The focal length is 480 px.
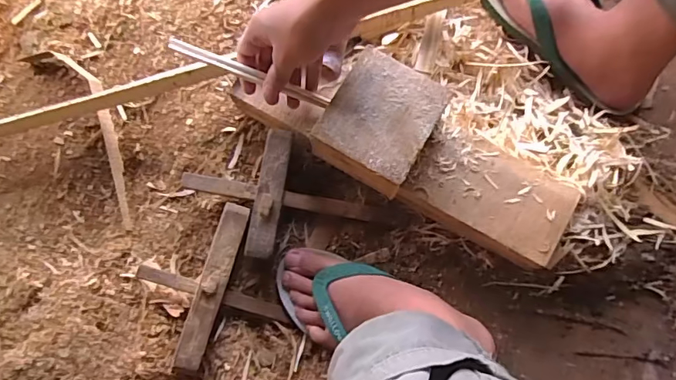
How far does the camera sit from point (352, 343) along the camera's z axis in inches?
15.26

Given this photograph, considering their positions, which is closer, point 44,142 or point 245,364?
point 245,364

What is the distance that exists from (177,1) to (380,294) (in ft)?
1.525

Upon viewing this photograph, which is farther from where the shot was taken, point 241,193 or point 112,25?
point 112,25

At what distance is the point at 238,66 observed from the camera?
0.508m

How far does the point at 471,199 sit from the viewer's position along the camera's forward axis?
531 millimetres

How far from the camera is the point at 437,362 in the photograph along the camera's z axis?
34.5 cm

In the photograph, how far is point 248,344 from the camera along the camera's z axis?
1.823 feet

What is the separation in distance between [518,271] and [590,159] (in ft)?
0.491

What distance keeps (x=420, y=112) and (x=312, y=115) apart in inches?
4.96

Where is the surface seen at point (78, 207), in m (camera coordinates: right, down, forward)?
(-0.328, 0.022, 0.604)

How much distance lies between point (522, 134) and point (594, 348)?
10.34 inches

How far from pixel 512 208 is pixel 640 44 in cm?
21.6

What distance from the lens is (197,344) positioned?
0.518 metres

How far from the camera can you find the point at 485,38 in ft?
2.022

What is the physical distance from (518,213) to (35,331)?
0.568 m

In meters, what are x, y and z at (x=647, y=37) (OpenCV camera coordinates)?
(0.320, -0.158, 0.506)

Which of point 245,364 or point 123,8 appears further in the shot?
point 123,8

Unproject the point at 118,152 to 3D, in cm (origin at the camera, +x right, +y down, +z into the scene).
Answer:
(-27.9, -4.8, 61.1)

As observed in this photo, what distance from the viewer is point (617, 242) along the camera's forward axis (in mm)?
545

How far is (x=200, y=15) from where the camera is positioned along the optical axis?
0.639m
